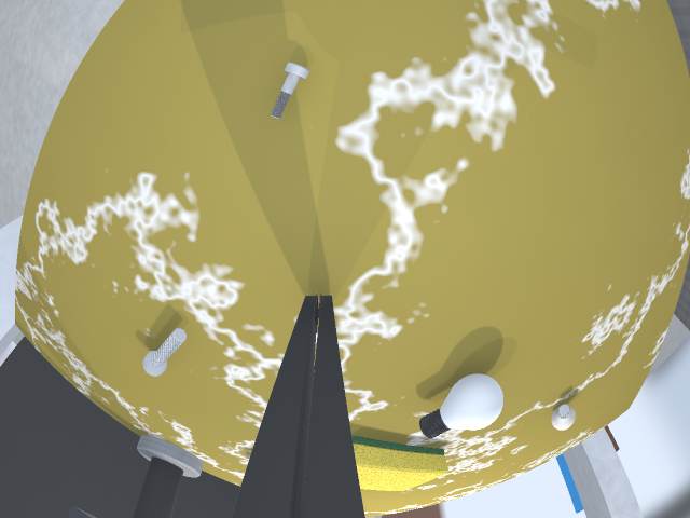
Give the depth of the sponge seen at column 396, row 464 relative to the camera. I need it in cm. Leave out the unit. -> 18.3
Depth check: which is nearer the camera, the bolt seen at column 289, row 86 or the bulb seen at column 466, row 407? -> bolt
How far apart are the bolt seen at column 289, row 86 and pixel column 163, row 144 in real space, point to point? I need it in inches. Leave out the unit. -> 2.2
